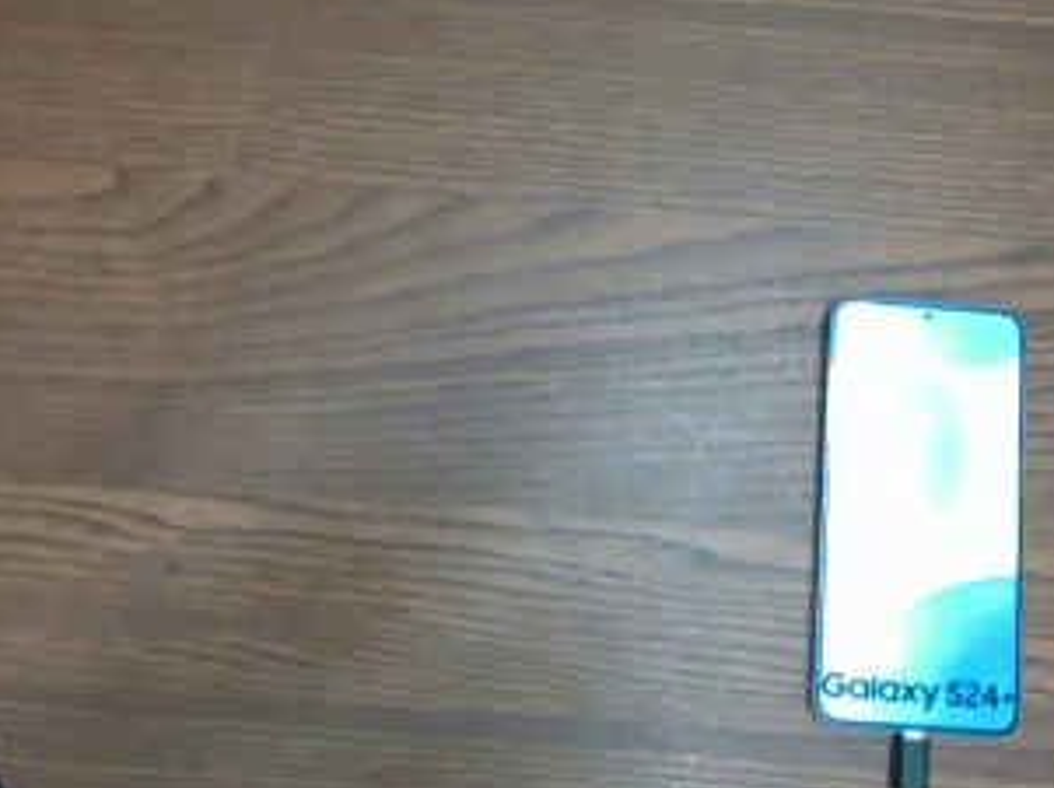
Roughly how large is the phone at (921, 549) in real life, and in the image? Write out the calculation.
Actual size ≈ 15.7 cm
Opposite edges: (916, 725), (929, 301)
Apparent size = √((929 − 916)² + (725 − 301)²) = 424 px
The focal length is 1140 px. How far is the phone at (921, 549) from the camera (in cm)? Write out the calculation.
Distance = focal length × actual size ÷ apparent size = 1140 × 15.7 ÷ 424 = 42.2 cm
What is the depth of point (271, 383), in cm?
42.7
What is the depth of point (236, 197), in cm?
43.9
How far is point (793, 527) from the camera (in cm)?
42.7
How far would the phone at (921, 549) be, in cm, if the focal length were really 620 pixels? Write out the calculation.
Distance = focal length × actual size ÷ apparent size = 620 × 15.7 ÷ 424 = 23.0 cm
